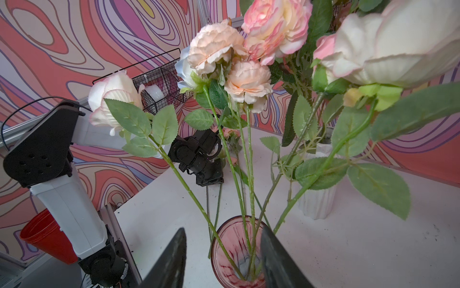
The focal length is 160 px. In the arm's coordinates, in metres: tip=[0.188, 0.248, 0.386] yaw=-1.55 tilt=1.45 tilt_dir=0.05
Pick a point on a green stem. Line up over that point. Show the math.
Green stem: pixel (205, 87)
Going straight down, the gripper lands: below the image
Gap right in the image ≈ -0.017 m
Gap up in the image ≈ 0.213 m
Image right, in the arm's axes = (cos(yaw), sin(yaw)) = (cos(-1.55), sin(-1.55)) = (0.021, -1.000)
Image up, in the arm's axes = (-sin(yaw), cos(yaw)) = (1.000, 0.021)
Move = gap right * image right + gap up * image up = -0.017 * (0.021, -1.000) + 0.213 * (1.000, 0.021) = (0.213, 0.021) m
New position = tip + move = (0.188, 0.248) + (0.213, 0.021) = (0.401, 0.269) m
Length of the move = sqrt(0.213^2 + 0.021^2) = 0.214 m
Lined up to begin with (within 0.02 m)? 0.214 >= 0.02, so no
